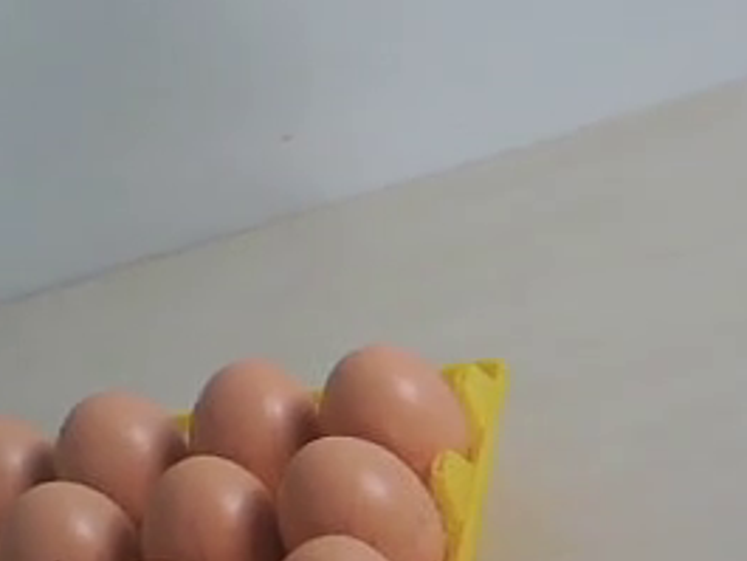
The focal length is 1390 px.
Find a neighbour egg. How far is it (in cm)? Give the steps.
Position in the image: (348, 486)
Edge pixels: (283, 478), (444, 538)
Span in pixels = √((444 − 283)² + (538 − 478)²) = 172 px
True span ≈ 4.7 cm
Distance from the camera = focal length × true span ÷ span in pixels = 1390 × 4.7 ÷ 172 = 38.0 cm
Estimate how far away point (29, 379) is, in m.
0.648
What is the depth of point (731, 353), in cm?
49.4
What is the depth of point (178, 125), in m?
0.696
